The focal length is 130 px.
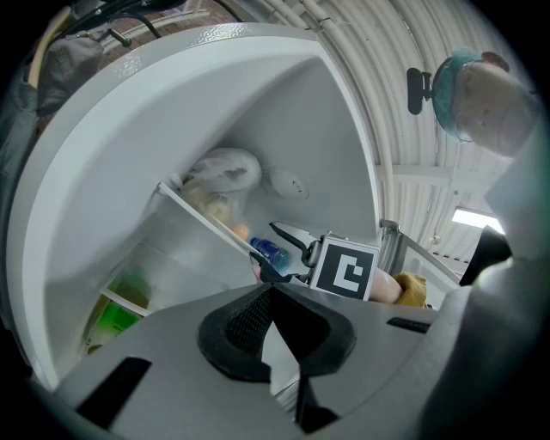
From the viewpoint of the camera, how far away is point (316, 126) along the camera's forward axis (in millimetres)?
174

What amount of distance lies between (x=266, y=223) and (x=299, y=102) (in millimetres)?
488

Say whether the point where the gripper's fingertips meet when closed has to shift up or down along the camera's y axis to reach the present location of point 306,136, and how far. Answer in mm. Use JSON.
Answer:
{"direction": "up", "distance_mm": 200}

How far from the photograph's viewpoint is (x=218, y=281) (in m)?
0.510

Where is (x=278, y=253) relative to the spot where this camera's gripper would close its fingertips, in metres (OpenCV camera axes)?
(0.009, 0.051, 0.293)

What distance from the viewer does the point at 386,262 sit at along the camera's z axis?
0.259 meters

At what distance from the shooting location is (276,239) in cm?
55.4

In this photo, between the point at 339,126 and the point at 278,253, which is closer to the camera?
the point at 339,126

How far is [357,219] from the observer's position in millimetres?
295

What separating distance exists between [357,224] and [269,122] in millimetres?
320

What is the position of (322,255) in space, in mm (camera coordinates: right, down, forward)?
(48, 34, 119)

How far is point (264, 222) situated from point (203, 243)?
0.273 metres

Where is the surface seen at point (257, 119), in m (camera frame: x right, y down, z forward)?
(-0.031, -0.198, 0.215)

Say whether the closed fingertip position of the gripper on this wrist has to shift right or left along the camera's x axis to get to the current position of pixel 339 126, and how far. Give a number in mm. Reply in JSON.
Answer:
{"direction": "right", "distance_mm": 88}

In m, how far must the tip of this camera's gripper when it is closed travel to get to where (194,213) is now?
0.161

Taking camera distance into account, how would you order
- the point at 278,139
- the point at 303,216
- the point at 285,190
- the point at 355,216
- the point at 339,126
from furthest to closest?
the point at 303,216
the point at 285,190
the point at 355,216
the point at 278,139
the point at 339,126

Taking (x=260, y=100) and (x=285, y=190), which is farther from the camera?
(x=285, y=190)

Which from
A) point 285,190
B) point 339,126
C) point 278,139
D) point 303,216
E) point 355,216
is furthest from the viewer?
point 303,216

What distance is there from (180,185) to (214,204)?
106 millimetres

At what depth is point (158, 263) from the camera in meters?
0.352

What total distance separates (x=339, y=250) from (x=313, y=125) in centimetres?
19.1

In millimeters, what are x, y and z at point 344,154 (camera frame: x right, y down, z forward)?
(118, -111, 187)

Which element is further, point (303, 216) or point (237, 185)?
point (303, 216)

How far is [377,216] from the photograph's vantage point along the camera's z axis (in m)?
0.259

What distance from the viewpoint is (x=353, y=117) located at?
0.133 meters

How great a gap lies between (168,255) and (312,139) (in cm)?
54.2

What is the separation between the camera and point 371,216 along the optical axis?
0.255m
